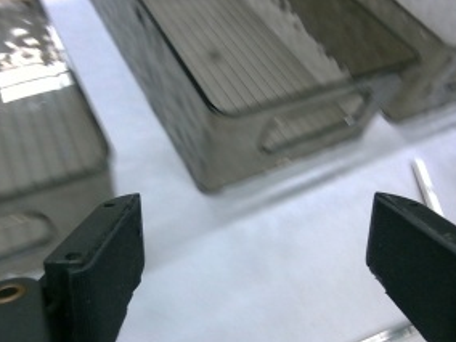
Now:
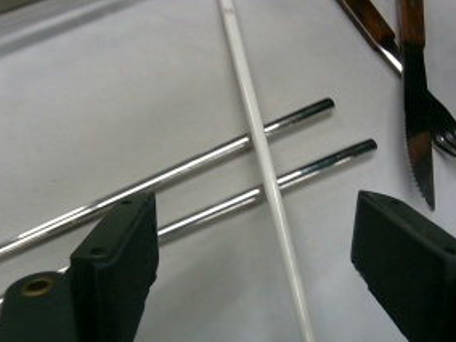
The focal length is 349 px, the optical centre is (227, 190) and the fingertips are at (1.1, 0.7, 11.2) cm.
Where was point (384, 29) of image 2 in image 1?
out of view
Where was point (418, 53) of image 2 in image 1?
out of view
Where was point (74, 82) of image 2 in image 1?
[325, 235]
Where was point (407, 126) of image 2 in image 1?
out of view
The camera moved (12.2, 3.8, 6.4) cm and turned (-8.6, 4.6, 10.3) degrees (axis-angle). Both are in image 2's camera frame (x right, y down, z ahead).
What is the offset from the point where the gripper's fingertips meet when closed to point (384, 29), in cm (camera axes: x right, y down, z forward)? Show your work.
In image 1: out of view, so can't triangulate
Estimated depth ≈ 20.6 cm
Right of the camera ≈ 9.4 cm
Down from the camera ≈ -9.6 cm
From the fingertips = (right, down, depth) - fingertips = (9.4, -9.6, 20.6) - (1.1, 0.7, 11.2) = (8.3, -10.3, 9.4) cm
Would closing now pinch that exact spot? no
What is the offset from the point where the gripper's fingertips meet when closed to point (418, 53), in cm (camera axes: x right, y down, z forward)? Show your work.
In image 1: out of view, so can't triangulate
Estimated depth ≈ 20.1 cm
Right of the camera = (x - centre x) * depth / focal length = (418 - 227) * 20.1 / 349 = 11.0 cm
Down from the camera = (y - centre y) * depth / focal length = (53 - 190) * 20.1 / 349 = -7.9 cm
From the fingertips = (right, down, depth) - fingertips = (11.0, -7.9, 20.1) - (1.1, 0.7, 11.2) = (9.9, -8.6, 8.9) cm
Would closing now pinch that exact spot? no
